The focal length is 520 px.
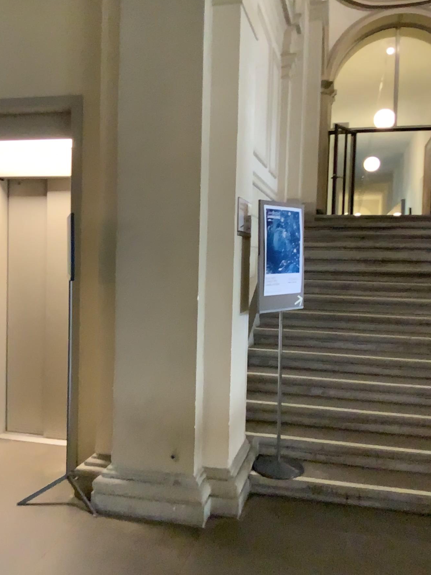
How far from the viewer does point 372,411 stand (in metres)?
3.94

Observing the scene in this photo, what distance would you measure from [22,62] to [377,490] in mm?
3836

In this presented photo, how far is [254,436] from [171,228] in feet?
5.80

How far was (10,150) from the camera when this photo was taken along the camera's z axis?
4.28m

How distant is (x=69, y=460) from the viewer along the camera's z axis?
3800 millimetres

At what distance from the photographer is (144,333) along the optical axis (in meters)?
3.19

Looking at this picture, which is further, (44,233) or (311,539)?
(44,233)

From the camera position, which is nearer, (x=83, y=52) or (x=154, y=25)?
(x=154, y=25)

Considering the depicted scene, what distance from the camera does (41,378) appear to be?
448 centimetres

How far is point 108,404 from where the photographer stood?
341 centimetres

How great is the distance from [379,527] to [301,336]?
2052mm

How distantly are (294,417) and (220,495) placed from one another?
1.02 metres

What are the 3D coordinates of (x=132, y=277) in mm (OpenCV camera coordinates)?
(-508, -61, 3188)

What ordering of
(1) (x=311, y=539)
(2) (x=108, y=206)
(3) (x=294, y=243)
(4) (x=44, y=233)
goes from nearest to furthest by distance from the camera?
(1) (x=311, y=539), (2) (x=108, y=206), (3) (x=294, y=243), (4) (x=44, y=233)

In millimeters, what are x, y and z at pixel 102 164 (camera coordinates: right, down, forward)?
(-752, -820, 3464)

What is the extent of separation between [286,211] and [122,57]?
1.45m

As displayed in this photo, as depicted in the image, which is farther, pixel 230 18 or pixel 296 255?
pixel 296 255

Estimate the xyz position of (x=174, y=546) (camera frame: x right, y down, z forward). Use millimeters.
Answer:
(-222, 1392, 2843)

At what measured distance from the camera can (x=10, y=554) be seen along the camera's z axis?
2742mm

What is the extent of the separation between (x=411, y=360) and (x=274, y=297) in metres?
1.63

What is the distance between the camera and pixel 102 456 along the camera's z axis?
3.42 metres

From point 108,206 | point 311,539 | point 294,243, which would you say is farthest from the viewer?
point 294,243

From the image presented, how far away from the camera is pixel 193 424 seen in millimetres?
3122
